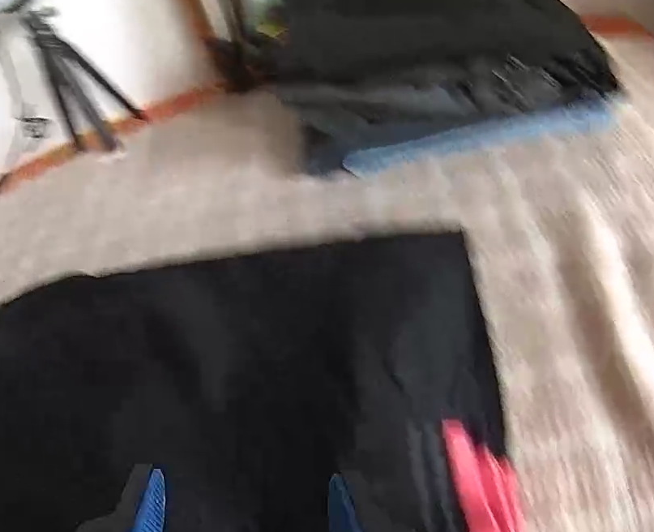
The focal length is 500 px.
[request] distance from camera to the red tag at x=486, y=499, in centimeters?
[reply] Approx. 18.0 centimeters.
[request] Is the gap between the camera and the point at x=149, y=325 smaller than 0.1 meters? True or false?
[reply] False.
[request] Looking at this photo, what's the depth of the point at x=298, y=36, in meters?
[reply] Approx. 0.326 meters.
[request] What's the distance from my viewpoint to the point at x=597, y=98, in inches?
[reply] Approx. 12.0 inches.
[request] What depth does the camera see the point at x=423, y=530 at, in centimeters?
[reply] Approx. 17.1 centimeters.
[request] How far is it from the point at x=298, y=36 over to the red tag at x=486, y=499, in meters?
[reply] Approx. 0.303 meters.
